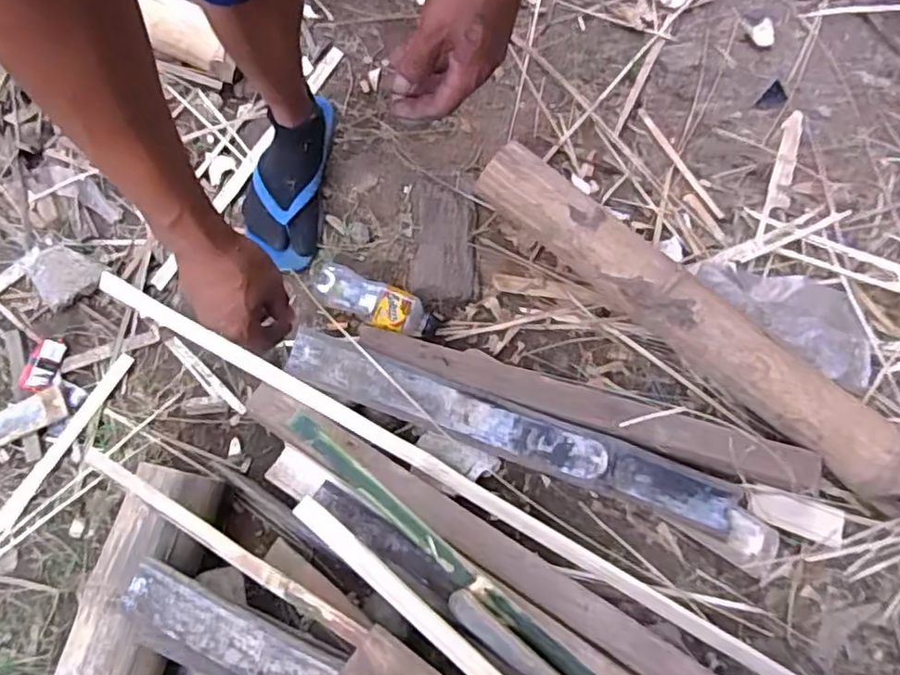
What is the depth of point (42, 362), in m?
0.846
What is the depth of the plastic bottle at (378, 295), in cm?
86.7
